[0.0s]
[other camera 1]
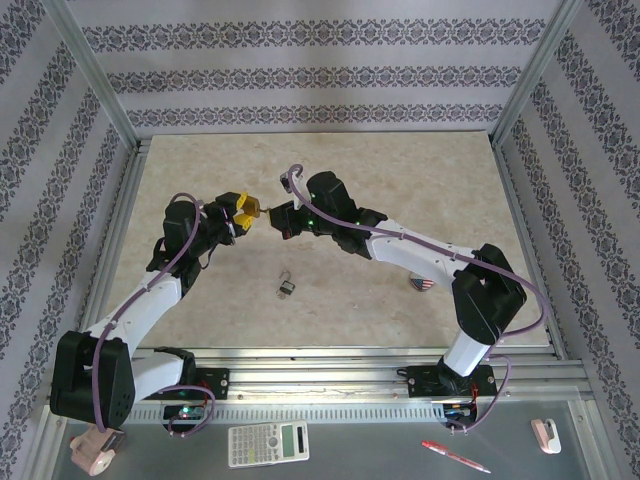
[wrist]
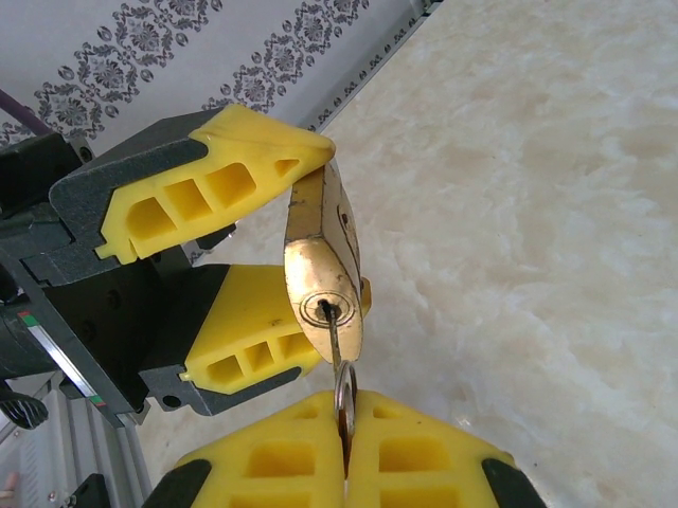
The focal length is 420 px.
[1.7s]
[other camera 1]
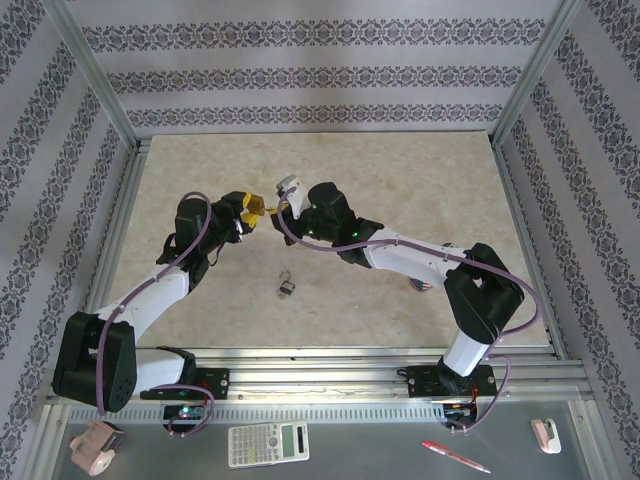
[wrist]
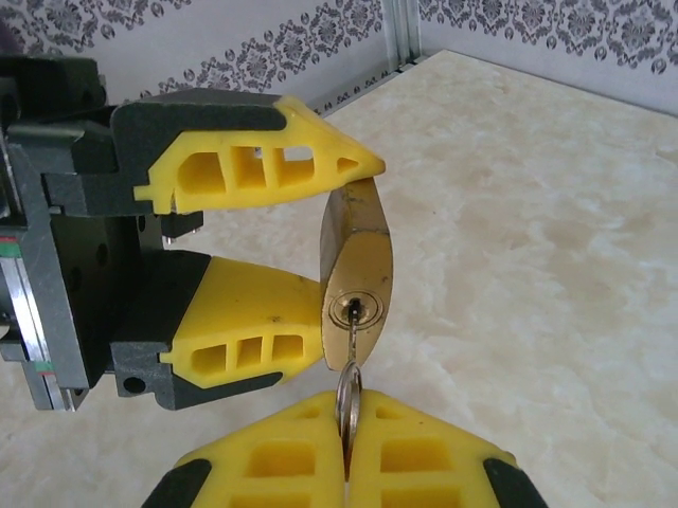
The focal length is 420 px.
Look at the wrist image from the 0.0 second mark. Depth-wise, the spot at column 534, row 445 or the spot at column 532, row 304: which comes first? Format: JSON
{"estimate": "spot at column 534, row 445"}

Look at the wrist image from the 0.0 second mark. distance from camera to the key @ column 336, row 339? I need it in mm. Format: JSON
{"estimate_mm": 111}

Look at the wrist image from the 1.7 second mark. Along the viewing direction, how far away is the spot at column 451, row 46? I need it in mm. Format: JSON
{"estimate_mm": 611}

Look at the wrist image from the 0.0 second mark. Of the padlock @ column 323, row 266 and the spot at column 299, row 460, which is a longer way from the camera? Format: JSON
{"estimate": "padlock @ column 323, row 266"}

